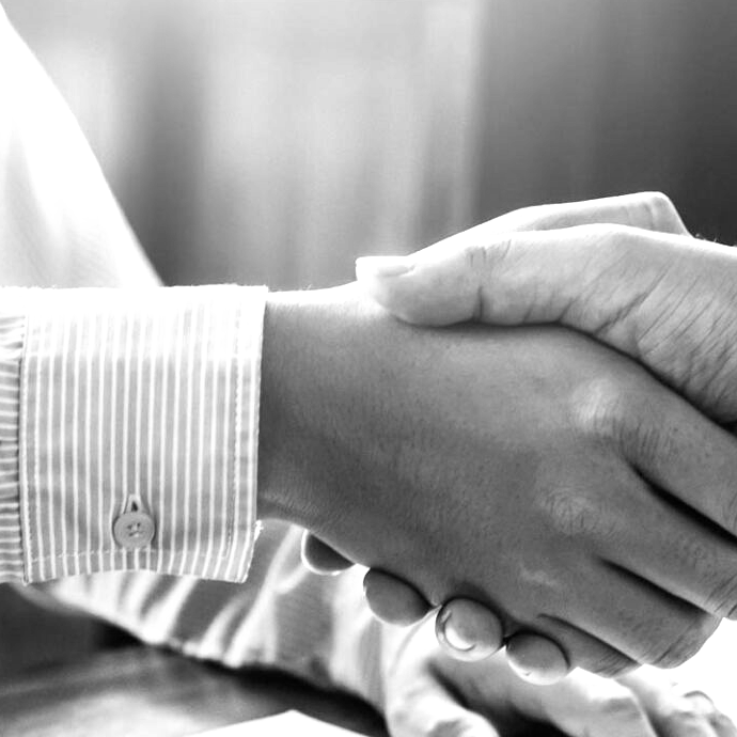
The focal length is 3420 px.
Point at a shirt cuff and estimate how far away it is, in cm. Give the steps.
Location: (140, 429)
Edges: (126, 567), (153, 291)
Size in pixels = sqrt((153 - 126)**2 + (567 - 291)**2) = 277 px
Physical size ~ 9.2 cm
Depth = focal length * physical size / size in pixels = 3420 * 9.2 / 277 = 113.6 cm
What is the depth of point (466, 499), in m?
1.18
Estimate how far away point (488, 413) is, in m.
1.17
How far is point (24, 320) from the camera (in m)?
1.13
